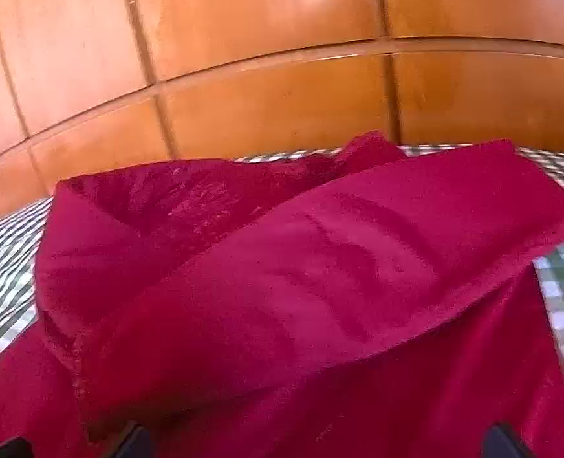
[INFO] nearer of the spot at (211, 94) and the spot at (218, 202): spot at (218, 202)
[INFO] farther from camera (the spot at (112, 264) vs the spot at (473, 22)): spot at (473, 22)
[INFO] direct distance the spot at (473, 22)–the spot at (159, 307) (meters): 0.617
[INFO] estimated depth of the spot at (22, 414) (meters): 0.210
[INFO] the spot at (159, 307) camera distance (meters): 0.211
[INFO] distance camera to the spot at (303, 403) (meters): 0.181
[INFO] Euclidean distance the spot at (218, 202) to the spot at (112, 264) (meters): 0.136
